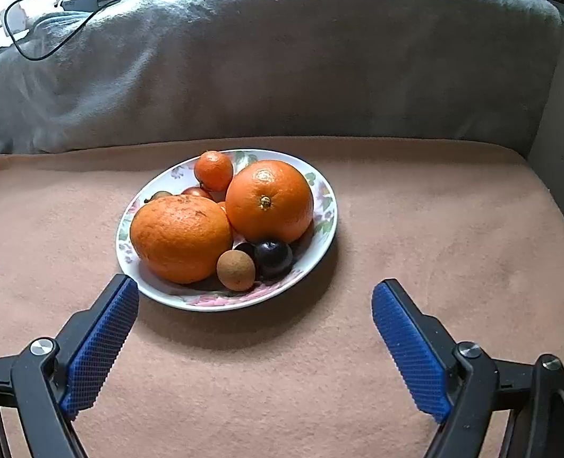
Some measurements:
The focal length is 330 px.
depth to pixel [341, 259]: 0.248 m
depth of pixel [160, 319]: 0.219 m
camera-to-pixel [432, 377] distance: 0.071 m
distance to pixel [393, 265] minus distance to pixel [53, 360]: 0.178 m
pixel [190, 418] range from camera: 0.167 m
